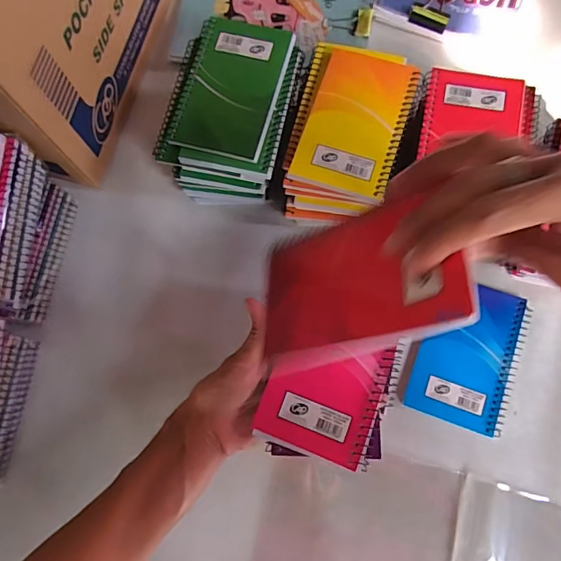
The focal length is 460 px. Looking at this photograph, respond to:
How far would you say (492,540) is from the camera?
0.39m

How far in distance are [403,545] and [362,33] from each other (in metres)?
0.51

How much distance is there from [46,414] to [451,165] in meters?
0.41

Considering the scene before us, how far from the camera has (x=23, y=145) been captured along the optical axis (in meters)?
0.40

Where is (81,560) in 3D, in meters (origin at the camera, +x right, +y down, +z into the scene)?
(-0.124, 0.174, 0.286)

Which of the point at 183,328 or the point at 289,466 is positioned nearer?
the point at 289,466

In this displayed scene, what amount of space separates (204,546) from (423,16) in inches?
22.54

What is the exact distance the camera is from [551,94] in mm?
489

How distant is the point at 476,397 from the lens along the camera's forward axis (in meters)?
0.41

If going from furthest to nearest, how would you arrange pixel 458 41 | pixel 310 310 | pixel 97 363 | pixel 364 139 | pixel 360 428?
pixel 458 41 > pixel 97 363 > pixel 364 139 > pixel 360 428 > pixel 310 310

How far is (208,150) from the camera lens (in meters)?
0.40

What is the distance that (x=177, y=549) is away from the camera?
38.5 centimetres

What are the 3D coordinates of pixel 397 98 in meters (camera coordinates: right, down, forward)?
(0.103, -0.160, 0.406)

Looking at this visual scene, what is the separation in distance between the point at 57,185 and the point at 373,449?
0.38 metres

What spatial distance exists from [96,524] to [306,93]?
1.237 feet

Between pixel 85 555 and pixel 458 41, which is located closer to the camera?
pixel 85 555

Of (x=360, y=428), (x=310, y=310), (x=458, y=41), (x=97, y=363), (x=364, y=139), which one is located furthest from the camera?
(x=458, y=41)

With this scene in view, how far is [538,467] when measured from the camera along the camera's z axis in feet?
1.31

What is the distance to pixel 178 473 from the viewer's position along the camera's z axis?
12.74 inches

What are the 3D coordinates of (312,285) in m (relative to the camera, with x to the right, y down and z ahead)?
(0.019, 0.003, 0.267)

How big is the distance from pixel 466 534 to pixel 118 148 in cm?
49.5

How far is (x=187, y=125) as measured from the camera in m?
0.40
